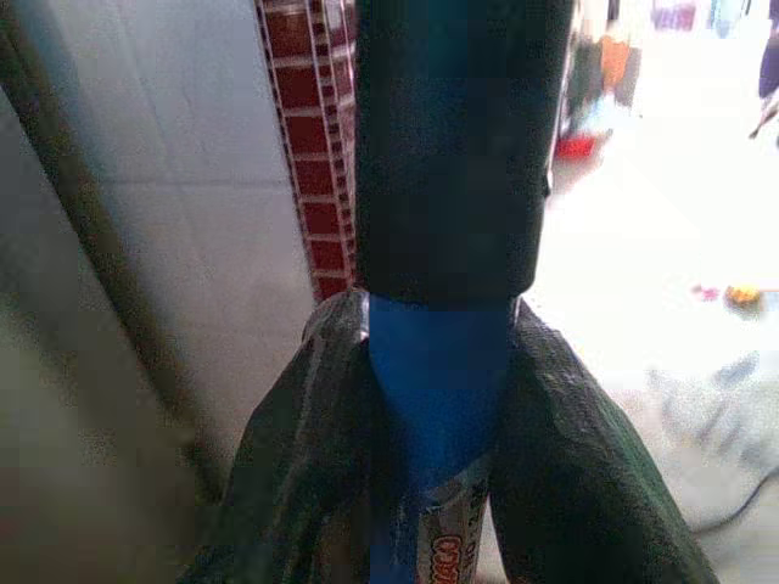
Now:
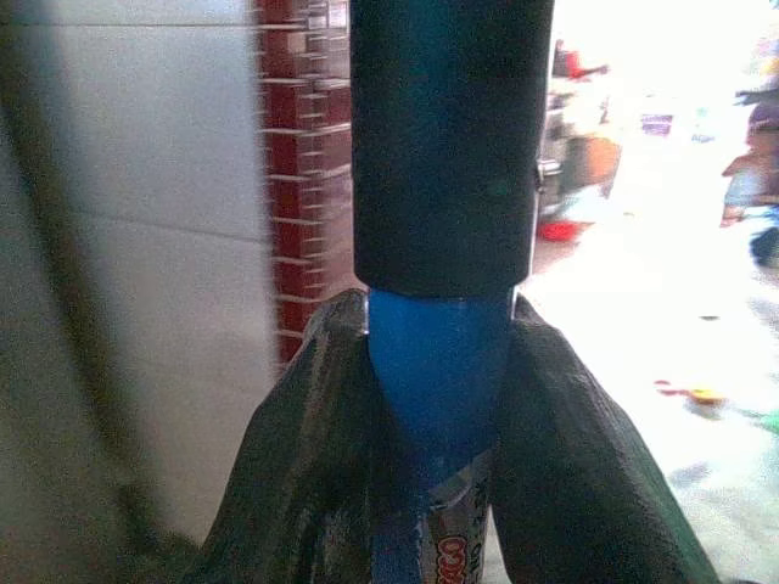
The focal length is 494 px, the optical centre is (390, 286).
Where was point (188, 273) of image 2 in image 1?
[217, 228]
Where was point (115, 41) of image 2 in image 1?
out of view
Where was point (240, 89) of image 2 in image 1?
[242, 25]
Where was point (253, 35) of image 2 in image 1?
out of view
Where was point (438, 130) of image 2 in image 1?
on the gripper
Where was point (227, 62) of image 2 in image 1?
out of view
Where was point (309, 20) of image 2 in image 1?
out of view
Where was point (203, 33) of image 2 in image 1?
out of view
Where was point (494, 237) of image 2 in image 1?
on the gripper
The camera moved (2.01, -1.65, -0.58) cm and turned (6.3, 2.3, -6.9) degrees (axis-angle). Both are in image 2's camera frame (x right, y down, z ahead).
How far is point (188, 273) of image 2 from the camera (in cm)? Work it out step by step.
In image 1: (217, 228)
Lens distortion: small
With the camera's turn undone = (217, 228) rotated by (-6.3, -2.3, 6.9) degrees = (201, 260)
Disparity in x = 201 - 188 = 13 px
Pixels from centre = 201 - 390 = -189 px
Depth = (focal length * move right - pixels from centre * move ahead) / disparity = (494 * 2.01 - (-189) * (-0.58)) / 13 = (992.94 - 109.62) / 13 = 883.32 / 13 = 67.9 cm
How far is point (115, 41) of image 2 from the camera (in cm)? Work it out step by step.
In image 1: out of view, so can't triangulate
Estimated depth ≈ 59.3 cm
